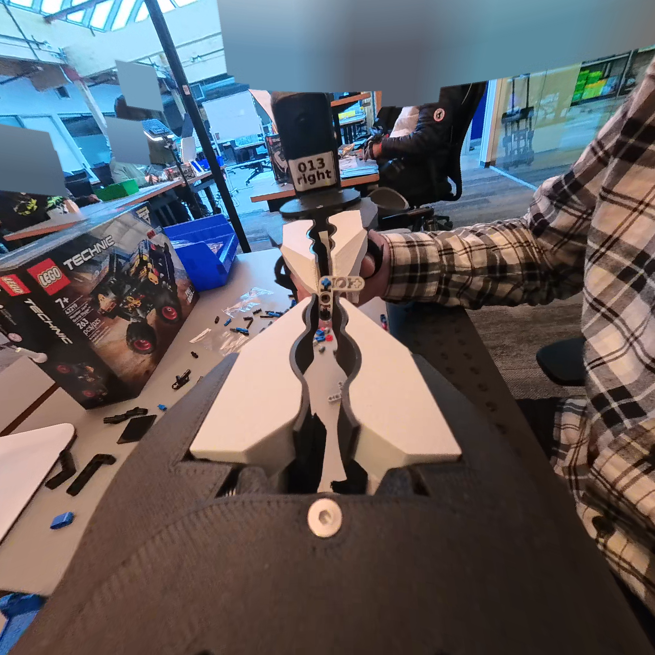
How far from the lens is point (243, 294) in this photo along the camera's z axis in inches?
20.20

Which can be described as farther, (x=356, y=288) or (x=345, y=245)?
(x=345, y=245)

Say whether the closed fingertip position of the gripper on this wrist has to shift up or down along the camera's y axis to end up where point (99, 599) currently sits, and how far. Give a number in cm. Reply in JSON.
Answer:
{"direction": "down", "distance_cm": 5.5}

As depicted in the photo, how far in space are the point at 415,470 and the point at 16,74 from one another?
8045mm

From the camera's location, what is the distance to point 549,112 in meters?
3.338

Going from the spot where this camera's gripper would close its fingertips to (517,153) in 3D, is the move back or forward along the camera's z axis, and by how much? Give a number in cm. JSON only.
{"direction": "forward", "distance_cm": 323.9}

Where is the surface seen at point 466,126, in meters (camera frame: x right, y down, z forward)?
(0.823, -1.195, 1.630)

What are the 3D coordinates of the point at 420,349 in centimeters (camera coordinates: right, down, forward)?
(10.5, 2.5, 30.9)

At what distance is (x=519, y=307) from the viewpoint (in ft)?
4.724

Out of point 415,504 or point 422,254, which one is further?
point 422,254

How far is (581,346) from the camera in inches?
15.76

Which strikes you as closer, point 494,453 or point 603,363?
point 494,453

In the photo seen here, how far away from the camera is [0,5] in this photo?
3965mm

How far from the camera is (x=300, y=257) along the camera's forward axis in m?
0.171

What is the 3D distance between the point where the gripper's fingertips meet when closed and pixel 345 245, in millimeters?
42

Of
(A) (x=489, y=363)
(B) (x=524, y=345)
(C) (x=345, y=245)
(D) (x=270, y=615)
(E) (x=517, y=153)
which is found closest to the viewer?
(D) (x=270, y=615)

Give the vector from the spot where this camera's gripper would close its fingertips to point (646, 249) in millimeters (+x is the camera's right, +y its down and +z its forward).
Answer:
(235, -42, 51)

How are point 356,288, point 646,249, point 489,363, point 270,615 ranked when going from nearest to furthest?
point 270,615, point 356,288, point 646,249, point 489,363

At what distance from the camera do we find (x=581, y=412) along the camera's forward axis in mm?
334

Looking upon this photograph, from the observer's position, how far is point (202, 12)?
430.2 cm

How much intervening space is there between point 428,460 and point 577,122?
18.546ft

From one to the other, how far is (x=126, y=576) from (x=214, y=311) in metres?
0.507

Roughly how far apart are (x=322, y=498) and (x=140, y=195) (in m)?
2.979

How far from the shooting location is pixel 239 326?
45.8 cm

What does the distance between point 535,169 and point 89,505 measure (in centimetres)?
426.8

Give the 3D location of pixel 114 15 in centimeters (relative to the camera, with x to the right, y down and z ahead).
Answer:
(-348.1, -510.4, 449.0)
